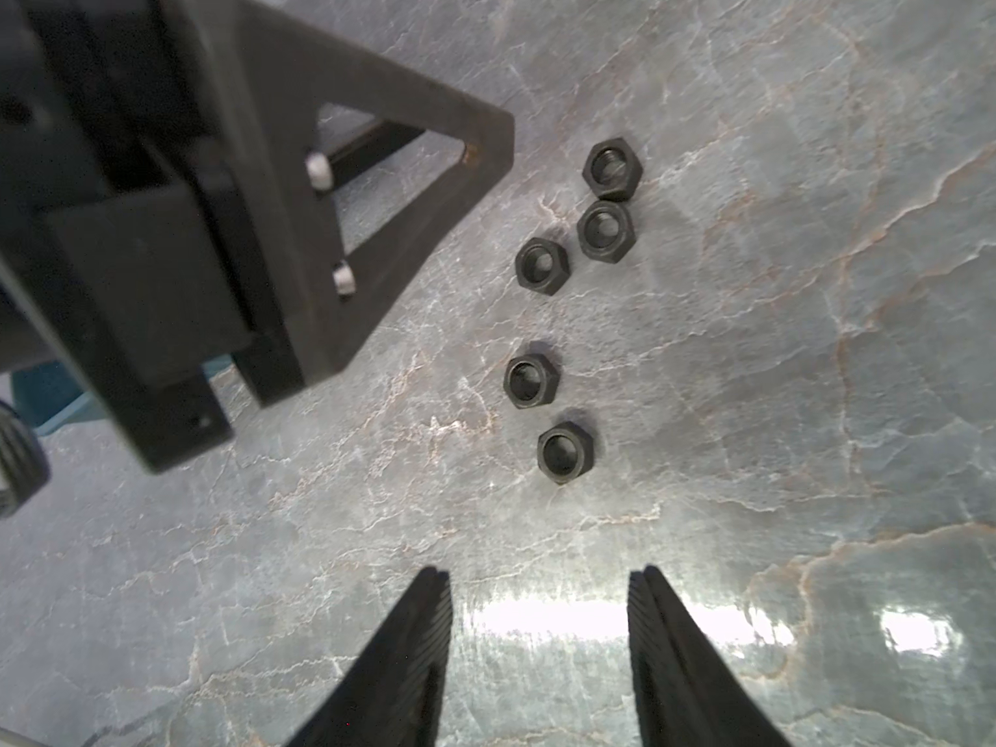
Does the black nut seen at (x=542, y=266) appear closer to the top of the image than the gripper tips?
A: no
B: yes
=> B
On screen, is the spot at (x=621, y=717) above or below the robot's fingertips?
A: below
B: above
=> A
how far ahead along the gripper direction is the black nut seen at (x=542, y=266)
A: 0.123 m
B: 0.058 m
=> A
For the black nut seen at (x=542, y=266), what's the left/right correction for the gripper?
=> Right: 0.003 m
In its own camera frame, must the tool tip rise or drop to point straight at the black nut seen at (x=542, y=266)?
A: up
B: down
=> A
